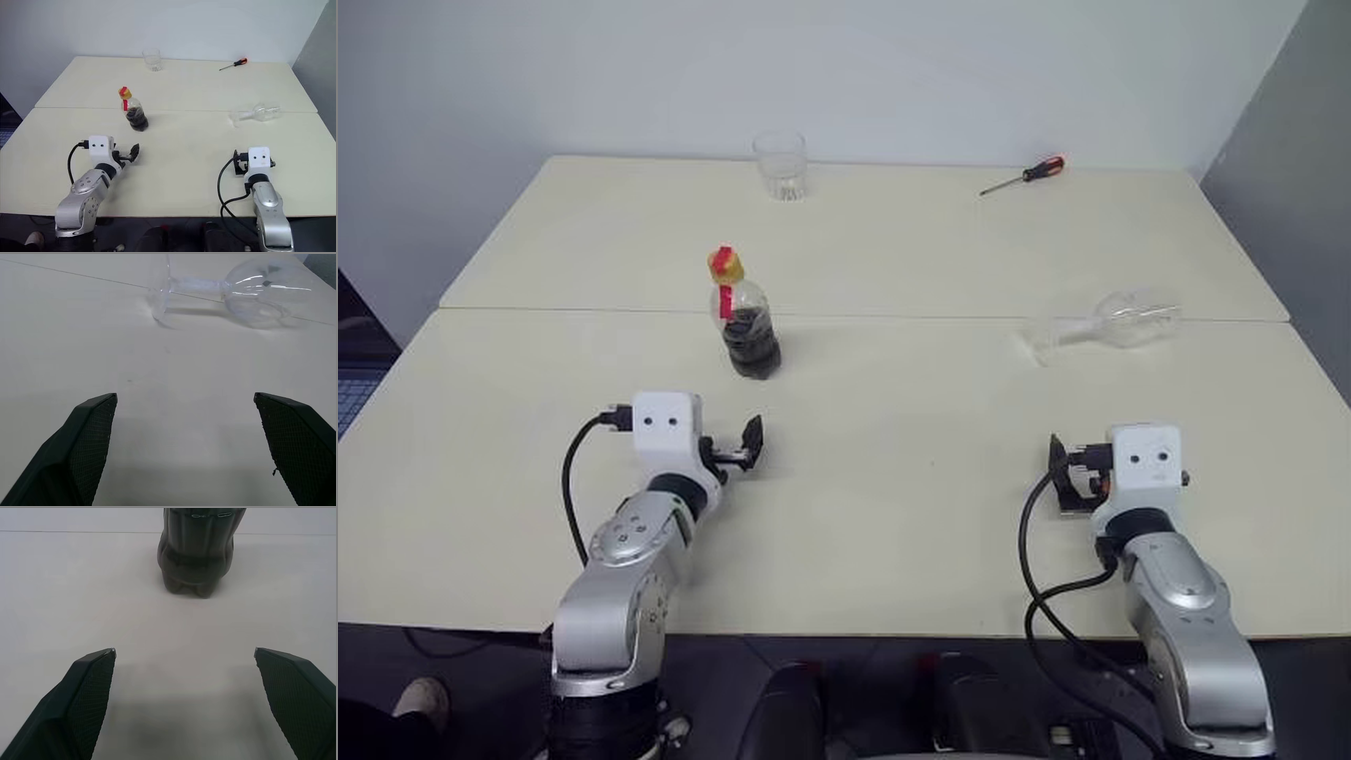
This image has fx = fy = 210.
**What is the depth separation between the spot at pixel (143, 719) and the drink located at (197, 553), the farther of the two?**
21 millimeters

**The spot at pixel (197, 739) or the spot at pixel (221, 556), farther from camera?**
The spot at pixel (221, 556)

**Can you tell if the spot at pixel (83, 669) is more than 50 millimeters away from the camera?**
Yes

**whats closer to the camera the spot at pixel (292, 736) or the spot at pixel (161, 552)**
The spot at pixel (292, 736)

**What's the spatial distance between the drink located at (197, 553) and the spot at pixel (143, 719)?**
96 millimeters

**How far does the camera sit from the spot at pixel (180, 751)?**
97 millimeters

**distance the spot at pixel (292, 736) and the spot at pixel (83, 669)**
78 millimeters

